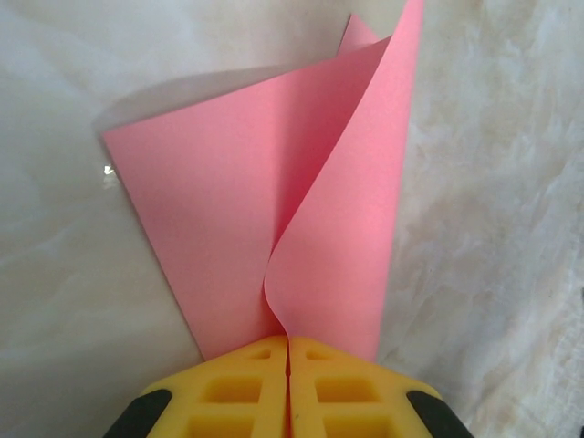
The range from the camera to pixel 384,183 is 10.6 cm.
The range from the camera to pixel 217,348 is 8.1 cm.
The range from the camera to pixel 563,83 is 17.6 cm.
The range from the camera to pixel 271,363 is 7.4 cm.
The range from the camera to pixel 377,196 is 10.4 cm.
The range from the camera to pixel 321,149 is 9.0 cm.
